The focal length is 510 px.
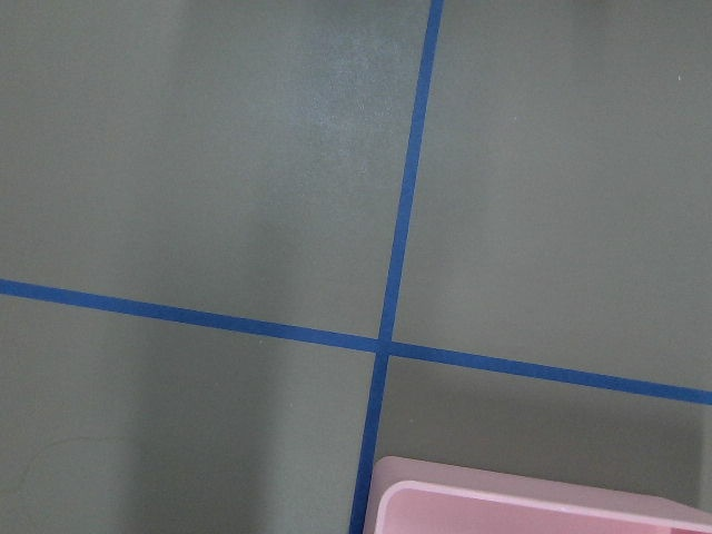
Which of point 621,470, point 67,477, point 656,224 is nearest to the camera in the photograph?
point 67,477

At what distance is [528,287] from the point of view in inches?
15.38

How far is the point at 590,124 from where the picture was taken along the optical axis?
0.411 metres

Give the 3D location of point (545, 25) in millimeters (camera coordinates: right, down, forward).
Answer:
(154, -196, 420)

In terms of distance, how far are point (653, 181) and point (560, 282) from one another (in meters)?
0.114

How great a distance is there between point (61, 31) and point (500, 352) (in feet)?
1.350

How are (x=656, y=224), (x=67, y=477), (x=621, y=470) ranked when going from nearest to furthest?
(x=67, y=477) → (x=621, y=470) → (x=656, y=224)

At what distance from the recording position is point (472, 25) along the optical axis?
0.415 metres

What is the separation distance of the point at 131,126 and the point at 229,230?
10.8 cm

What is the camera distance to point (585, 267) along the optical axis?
1.299 ft

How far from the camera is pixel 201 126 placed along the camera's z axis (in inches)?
15.29

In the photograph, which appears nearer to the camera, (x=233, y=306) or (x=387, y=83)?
(x=233, y=306)

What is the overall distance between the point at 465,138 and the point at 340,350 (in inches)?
7.48

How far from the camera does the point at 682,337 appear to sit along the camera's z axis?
1.294 feet

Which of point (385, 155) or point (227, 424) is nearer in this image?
point (227, 424)

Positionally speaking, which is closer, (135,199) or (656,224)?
(135,199)

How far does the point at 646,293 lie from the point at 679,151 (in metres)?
0.120

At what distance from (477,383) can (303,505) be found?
151 millimetres

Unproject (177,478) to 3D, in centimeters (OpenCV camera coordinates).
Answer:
(-12.4, 14.8, 35.5)

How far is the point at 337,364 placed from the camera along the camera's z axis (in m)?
0.373

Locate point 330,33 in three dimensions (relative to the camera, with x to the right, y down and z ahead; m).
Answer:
(-0.021, -0.183, 0.406)

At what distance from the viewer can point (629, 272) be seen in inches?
15.67

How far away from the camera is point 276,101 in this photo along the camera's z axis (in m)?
0.395
